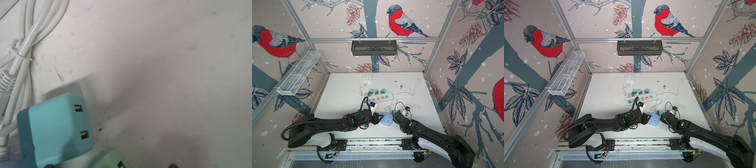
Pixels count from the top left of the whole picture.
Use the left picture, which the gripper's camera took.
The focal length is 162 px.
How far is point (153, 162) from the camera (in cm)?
10.9
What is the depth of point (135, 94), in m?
0.119
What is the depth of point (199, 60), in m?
0.109
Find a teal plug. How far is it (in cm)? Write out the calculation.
Pixel: (53, 130)
Endpoints: (19, 142), (88, 120)
Apparent size = √((88 − 19)² + (142 − 120)²) = 72 px
True size ≈ 5.0 cm
Distance from the camera = focal length × true size ÷ apparent size = 162 × 5.0 ÷ 72 = 11.2 cm
